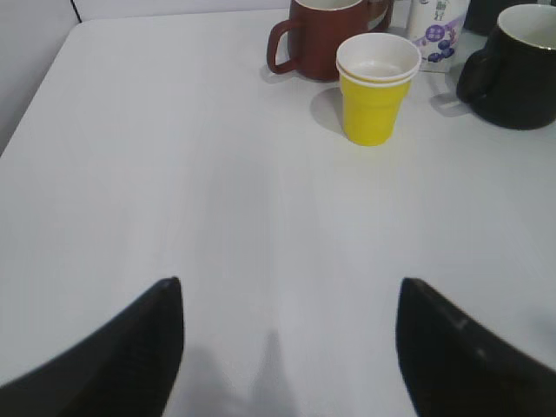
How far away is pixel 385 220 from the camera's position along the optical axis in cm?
35.1

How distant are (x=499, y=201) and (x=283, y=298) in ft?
0.653

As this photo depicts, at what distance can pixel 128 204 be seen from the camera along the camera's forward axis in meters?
0.377

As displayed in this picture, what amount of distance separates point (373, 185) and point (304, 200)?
0.208 ft

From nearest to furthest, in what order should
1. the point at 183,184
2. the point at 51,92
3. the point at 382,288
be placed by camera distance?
1. the point at 382,288
2. the point at 183,184
3. the point at 51,92

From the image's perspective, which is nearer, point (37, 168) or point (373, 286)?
point (373, 286)

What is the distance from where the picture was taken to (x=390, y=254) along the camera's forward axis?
328 mm

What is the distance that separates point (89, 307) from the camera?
313mm

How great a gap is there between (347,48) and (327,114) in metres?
0.076

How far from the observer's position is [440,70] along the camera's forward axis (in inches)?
19.15

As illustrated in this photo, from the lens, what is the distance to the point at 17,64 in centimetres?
51.8

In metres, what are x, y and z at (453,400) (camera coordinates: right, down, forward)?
(0.035, 0.042, 0.087)

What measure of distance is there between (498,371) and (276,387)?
0.711ft

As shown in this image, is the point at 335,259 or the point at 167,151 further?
the point at 167,151

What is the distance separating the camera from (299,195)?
374mm

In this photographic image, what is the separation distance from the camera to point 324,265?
32.5 centimetres

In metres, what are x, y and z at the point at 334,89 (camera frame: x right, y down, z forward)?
(0.063, -0.117, 0.476)

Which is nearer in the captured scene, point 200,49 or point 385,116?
point 385,116

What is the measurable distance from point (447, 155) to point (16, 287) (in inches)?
14.88

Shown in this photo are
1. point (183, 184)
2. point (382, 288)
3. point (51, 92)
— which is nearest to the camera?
point (382, 288)

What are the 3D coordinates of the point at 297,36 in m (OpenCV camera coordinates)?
(0.021, -0.169, 0.461)

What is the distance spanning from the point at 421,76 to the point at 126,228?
355mm

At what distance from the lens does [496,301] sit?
299 millimetres
